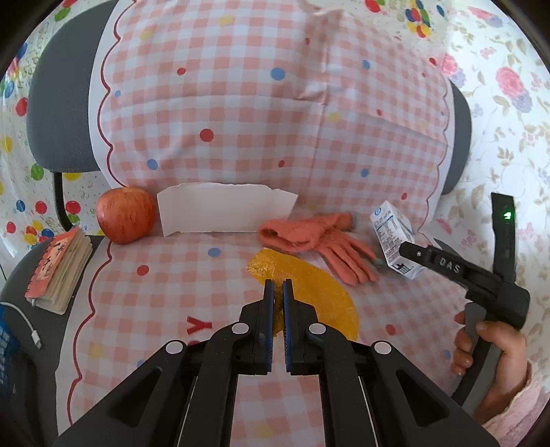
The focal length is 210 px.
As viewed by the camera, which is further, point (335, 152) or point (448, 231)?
point (448, 231)

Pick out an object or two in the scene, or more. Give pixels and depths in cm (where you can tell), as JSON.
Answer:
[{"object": "carton", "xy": [392, 230], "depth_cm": 26.1}, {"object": "red apple", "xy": [125, 215], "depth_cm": 19.5}, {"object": "white cable", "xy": [36, 338]}, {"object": "notebook", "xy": [60, 272]}, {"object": "thin yellow-orange wrapper", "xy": [309, 289], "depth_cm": 12.9}, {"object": "orange glove", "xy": [320, 237], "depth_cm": 25.6}]

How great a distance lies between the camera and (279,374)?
5.30 inches

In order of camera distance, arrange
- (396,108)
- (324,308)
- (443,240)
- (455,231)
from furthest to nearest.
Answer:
(443,240) > (455,231) > (396,108) > (324,308)

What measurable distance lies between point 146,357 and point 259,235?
0.618 ft

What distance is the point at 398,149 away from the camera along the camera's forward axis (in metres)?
0.271

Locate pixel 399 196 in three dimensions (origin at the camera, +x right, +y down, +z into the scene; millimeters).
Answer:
(220, -67, 331)

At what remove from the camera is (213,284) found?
0.195 meters

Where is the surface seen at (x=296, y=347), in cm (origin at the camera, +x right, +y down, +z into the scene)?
(0.7, 4.0, 6.8)

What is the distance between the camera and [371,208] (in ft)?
1.093

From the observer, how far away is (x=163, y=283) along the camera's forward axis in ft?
0.612

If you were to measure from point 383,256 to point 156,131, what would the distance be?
34.0 centimetres

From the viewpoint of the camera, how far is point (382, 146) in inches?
10.35

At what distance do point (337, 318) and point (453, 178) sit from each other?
1.410 feet

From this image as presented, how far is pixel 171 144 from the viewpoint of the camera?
198mm

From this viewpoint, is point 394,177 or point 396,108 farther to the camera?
point 394,177

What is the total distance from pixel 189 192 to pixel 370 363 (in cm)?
22.6

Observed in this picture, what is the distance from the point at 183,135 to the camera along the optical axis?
19.4 centimetres
